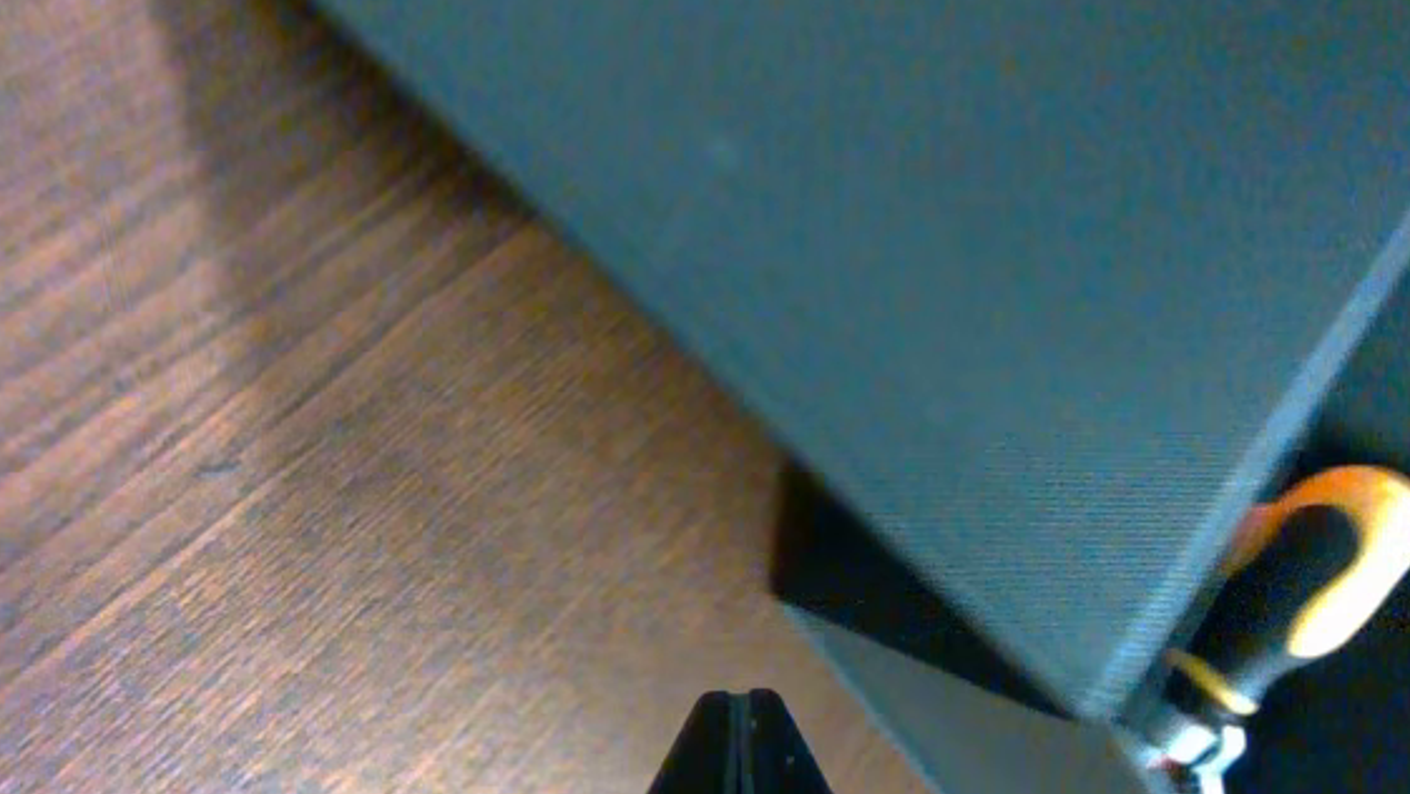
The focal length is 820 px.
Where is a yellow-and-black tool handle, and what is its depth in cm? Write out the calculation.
Pixel: (1328, 543)
Edges: (1200, 705), (1385, 470)
Size in the image = sqrt((1385 - 1200)^2 + (705 - 470)^2) = 299 px
True size ≈ 7.3 cm
Distance = focal length * true size / size in the image = 820 * 7.3 / 299 = 20.0 cm
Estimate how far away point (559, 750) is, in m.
0.15
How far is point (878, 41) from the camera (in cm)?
11.7
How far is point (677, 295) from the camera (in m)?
0.10
